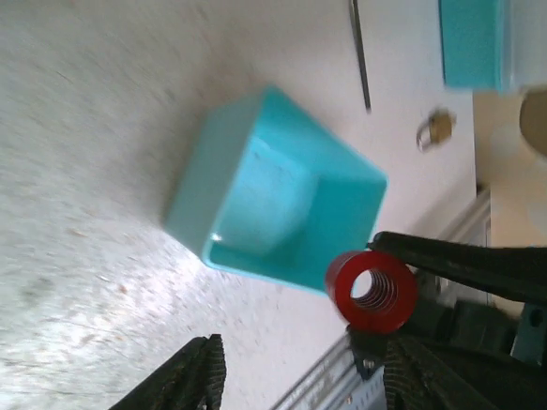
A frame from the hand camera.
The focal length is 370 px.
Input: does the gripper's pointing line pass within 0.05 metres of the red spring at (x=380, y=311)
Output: Yes
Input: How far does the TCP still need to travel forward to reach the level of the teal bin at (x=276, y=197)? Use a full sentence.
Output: The approach-axis offset between the TCP and the teal bin at (x=276, y=197) is 22.2 centimetres.
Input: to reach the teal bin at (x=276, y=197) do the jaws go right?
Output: No
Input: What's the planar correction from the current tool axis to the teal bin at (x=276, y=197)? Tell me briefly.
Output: Go 2.9 centimetres left and 3.9 centimetres down.
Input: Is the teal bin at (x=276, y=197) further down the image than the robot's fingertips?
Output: No.
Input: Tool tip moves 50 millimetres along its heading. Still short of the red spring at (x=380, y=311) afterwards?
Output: No
